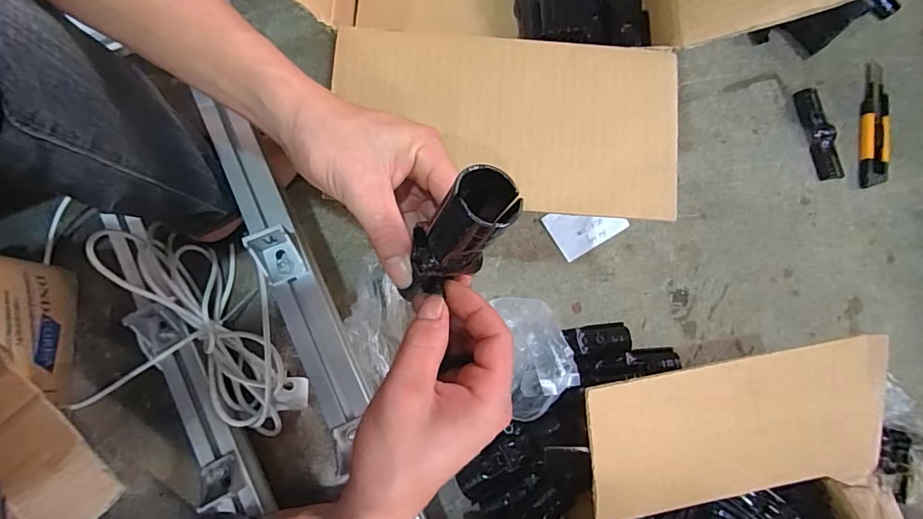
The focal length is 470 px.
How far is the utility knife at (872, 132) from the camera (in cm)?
64.4
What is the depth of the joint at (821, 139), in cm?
64.2
